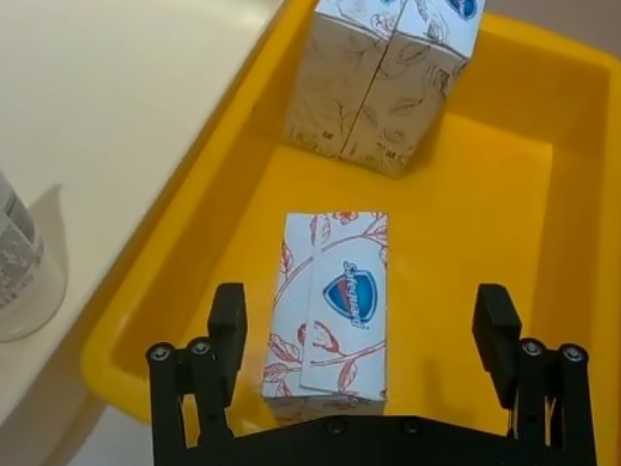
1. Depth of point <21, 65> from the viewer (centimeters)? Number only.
33.9
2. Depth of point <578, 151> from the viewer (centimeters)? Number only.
28.9
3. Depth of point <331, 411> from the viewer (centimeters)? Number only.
16.8
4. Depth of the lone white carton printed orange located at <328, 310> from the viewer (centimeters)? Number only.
16.7
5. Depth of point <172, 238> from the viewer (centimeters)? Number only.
21.2
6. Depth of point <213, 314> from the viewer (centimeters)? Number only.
16.3
